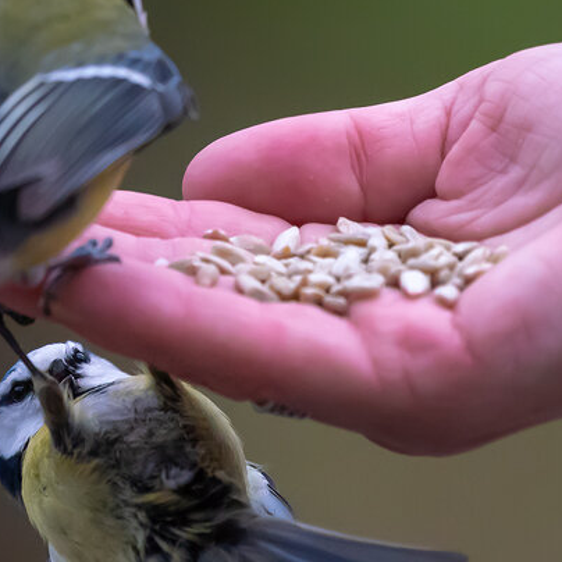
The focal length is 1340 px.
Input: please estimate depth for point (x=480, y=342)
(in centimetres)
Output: Roughly 23 cm
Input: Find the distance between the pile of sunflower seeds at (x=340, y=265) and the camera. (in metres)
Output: Roughly 0.27 m
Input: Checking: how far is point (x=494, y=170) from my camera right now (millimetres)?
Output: Roughly 326 mm
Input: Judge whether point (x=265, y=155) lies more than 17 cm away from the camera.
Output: Yes
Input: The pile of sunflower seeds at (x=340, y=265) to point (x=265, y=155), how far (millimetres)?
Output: Roughly 79 mm
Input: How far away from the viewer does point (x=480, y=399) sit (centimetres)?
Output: Roughly 23 cm
